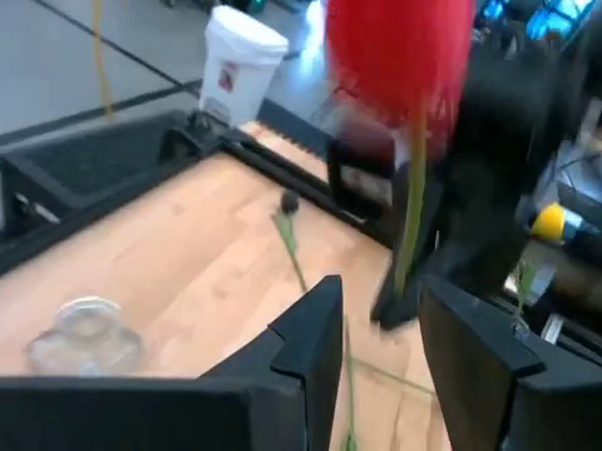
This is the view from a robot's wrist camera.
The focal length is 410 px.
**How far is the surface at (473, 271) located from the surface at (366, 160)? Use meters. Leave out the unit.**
0.090

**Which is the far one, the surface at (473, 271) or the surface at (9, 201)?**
surface at (9, 201)

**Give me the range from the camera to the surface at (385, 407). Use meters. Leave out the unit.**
0.530

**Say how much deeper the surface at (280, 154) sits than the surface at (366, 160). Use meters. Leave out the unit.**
0.661

